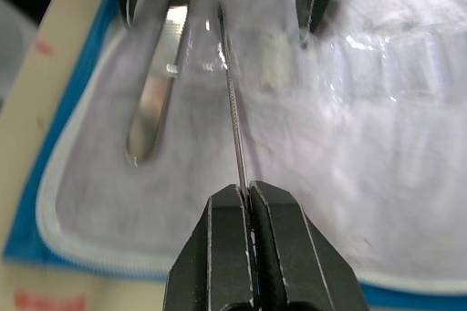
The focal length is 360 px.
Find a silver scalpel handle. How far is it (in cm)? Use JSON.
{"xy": [149, 116], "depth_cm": 13.2}
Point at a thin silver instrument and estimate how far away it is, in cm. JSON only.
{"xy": [225, 43], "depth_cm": 15.2}
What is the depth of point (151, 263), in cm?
11.2
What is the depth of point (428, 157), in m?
0.13
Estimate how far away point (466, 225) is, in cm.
11.5
